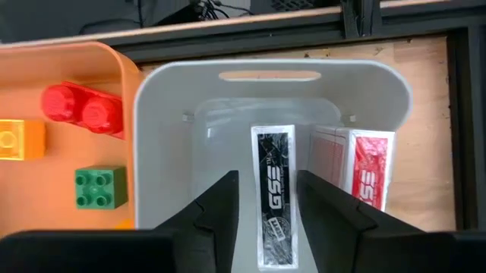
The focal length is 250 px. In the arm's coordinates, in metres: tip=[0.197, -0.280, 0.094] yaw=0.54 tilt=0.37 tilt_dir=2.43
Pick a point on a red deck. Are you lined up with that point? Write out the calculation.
Red deck: pixel (367, 171)
Spot straight below the gripper: (267, 179)
Gap right in the picture ≈ 0.044 m
Gap up in the picture ≈ 0.004 m
Picture right, in the arm's axes = (cos(yaw), sin(yaw)) = (cos(0.54), sin(0.54)) = (0.858, 0.514)
Picture up, in the arm's axes = (-sin(yaw), cos(yaw)) = (-0.514, 0.858)
Move = gap right * picture right + gap up * picture up = 0.044 * (0.858, 0.514) + 0.004 * (-0.514, 0.858) = (0.036, 0.026) m
Goal = tip + move = (0.197, -0.280) + (0.036, 0.026) = (0.233, -0.254) m
Length of the move = sqrt(0.036^2 + 0.026^2) = 0.044 m
Lined up (within 0.02 m)? 0.044 >= 0.02, so no
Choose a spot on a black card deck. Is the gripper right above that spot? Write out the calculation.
Black card deck: pixel (274, 192)
Spot straight below the gripper: (267, 179)
Gap right in the picture ≈ 0.003 m
Gap up in the picture ≈ -0.005 m
Picture right, in the arm's axes = (cos(yaw), sin(yaw)) = (cos(0.54), sin(0.54)) = (0.858, 0.514)
Picture up, in the arm's axes = (-sin(yaw), cos(yaw)) = (-0.514, 0.858)
Move = gap right * picture right + gap up * picture up = 0.003 * (0.858, 0.514) + (-0.005) * (-0.514, 0.858) = (0.005, -0.003) m
Goal = tip + move = (0.197, -0.280) + (0.005, -0.003) = (0.202, -0.283) m
Length of the move = sqrt(0.005^2 + (-0.003)^2) = 0.006 m
Lined up (within 0.02 m)? 0.006 < 0.02, so yes
